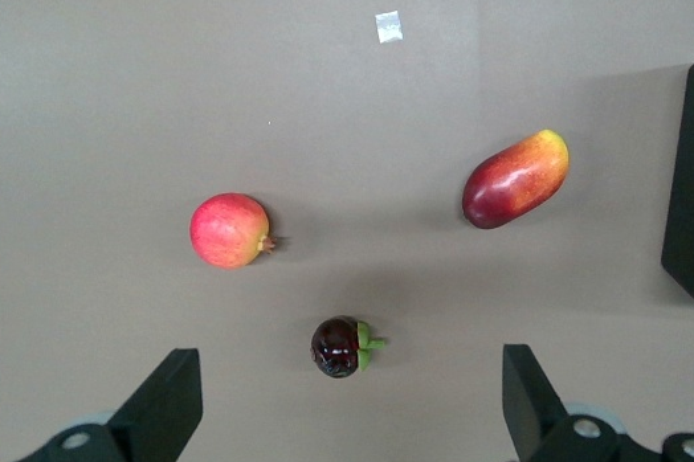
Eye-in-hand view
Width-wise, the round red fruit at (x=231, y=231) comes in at 3 inches.
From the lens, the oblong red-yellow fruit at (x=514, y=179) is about 19 inches away.
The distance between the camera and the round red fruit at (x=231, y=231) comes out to 20 inches.
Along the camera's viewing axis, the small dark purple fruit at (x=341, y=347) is 21 inches out.
